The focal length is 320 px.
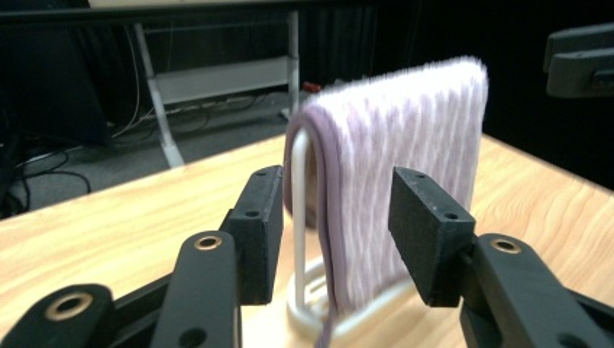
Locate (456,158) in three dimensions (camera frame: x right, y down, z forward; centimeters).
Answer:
(11.0, -1.2, 23.1)

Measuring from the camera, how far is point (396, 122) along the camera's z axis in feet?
0.614

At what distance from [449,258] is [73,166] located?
1.869 m

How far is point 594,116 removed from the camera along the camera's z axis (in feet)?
3.390

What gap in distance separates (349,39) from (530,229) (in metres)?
2.261

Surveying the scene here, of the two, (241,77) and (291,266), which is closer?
(291,266)

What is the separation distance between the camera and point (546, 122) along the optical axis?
45.07 inches

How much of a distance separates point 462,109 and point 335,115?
0.103 metres

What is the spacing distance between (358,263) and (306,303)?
91 millimetres

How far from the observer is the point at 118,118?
5.844 ft

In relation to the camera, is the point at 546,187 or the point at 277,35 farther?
the point at 277,35

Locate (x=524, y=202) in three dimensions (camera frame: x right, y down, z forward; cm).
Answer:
(28.7, 3.7, 41.1)

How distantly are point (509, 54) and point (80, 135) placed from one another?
1.847 m

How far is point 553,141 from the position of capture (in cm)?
114.3

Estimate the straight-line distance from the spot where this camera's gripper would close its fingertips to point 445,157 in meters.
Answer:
0.143

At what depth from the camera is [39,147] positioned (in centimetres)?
160.9

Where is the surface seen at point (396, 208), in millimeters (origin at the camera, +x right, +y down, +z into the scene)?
(28, 11, 100)

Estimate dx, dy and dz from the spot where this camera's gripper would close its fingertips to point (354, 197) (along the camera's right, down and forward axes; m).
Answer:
(0.018, 0.007, 0.075)

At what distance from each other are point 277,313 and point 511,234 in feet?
0.931

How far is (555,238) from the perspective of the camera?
36.0 cm

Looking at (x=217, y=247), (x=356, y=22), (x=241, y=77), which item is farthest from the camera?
(x=356, y=22)

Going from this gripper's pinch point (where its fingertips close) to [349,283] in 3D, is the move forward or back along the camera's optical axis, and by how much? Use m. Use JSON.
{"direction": "forward", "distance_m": 0.094}

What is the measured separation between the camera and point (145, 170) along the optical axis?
59.68 inches

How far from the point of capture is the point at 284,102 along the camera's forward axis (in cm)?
218.1

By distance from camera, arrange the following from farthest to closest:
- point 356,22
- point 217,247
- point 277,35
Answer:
point 356,22
point 277,35
point 217,247

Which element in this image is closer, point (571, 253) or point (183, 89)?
point (571, 253)

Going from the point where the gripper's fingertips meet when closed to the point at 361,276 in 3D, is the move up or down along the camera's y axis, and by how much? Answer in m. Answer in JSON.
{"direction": "down", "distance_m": 0.062}
